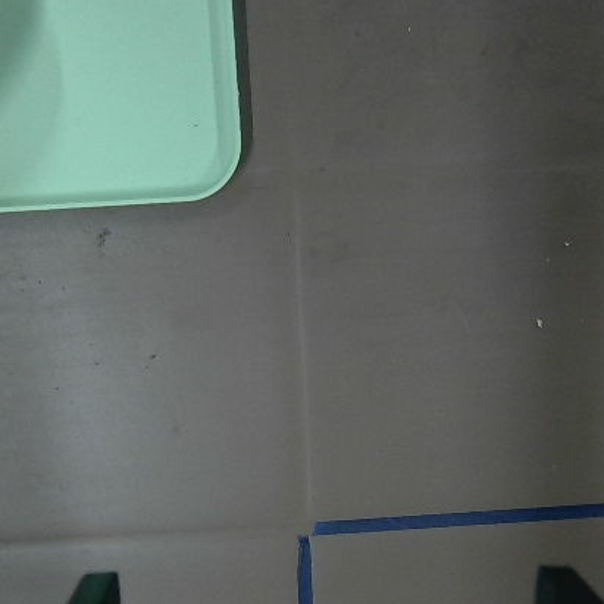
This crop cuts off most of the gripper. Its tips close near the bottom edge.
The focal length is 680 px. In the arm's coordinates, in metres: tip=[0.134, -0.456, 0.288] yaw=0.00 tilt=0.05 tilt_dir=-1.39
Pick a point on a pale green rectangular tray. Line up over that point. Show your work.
Pale green rectangular tray: pixel (91, 97)
Spot straight below the gripper: (289, 363)
Gap right in the image ≈ -0.118 m
Gap up in the image ≈ 0.168 m
Image right, in the arm's axes = (cos(yaw), sin(yaw)) = (cos(0.00), sin(0.00)) = (1.000, 0.000)
Image up, in the arm's axes = (-sin(yaw), cos(yaw)) = (0.000, 1.000)
Move = gap right × image right + gap up × image up = -0.118 × (1.000, 0.000) + 0.168 × (0.000, 1.000) = (-0.118, 0.168) m
Target = tip + move = (0.134, -0.456) + (-0.118, 0.168) = (0.016, -0.288) m
Length of the move = √((-0.118)² + 0.168²) = 0.205 m
Lined up before moving (within 0.02 m)? 0.205 ≥ 0.02, so no
